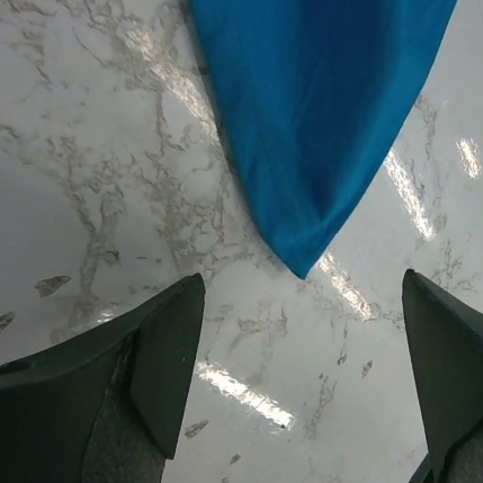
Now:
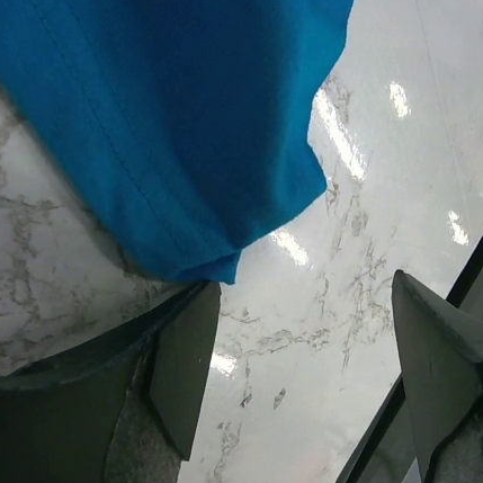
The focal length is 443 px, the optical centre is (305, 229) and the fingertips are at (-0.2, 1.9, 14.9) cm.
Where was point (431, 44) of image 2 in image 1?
out of view
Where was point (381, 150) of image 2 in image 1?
[460, 162]
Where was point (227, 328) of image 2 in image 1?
[334, 287]
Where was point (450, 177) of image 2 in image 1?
out of view
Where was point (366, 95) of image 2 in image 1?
[448, 115]
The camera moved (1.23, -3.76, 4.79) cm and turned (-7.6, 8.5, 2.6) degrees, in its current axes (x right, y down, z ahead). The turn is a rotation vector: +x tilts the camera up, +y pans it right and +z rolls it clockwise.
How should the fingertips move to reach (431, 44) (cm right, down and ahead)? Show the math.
Match in image 1: out of view, so can't triangulate
Estimated depth ≈ 20.1 cm
Right of the camera = (x − centre x) × depth ÷ focal length = (431 − 305) × 20.1 ÷ 443 = 5.7 cm
Down from the camera = (y − centre y) × depth ÷ focal length = (44 − 229) × 20.1 ÷ 443 = -8.4 cm
From the fingertips = (right, down, depth) − fingertips = (5.7, -8.4, 20.1) − (-0.2, 1.9, 14.9) = (5.9, -10.3, 5.2) cm
Would the fingertips close on that exact spot? no
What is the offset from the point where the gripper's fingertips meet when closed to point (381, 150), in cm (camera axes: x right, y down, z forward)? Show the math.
Match in image 1: (460, 162)
Lens distortion: small
Without the rotation = (460, 162) rotated by (7.6, -8.5, -2.6) degrees = (388, 99)
Disparity in y = 99 − 150 = -51 px
Pixels from centre = 99 − 229 = -130 px
Depth = (focal length × move down − pixels from centre × move ahead) ÷ disparity = (443 × (-3.76) − (-130) × 4.79) ÷ (-51) = (-1665.68 − (-622.7)) ÷ (-51) = -1042.98 ÷ (-51) = 20.5 cm
Right of the camera = (x − centre x) × depth ÷ focal length = (381 − 305) × 20.5 ÷ 443 = 3.5 cm
Down from the camera = (y − centre y) × depth ÷ focal length = (150 − 229) × 20.5 ÷ 443 = -3.7 cm
From the fingertips = (right, down, depth) − fingertips = (3.5, -3.7, 20.5) − (-0.2, 1.9, 14.9) = (3.7, -5.6, 5.6) cm
Would the fingertips close on that exact spot? no
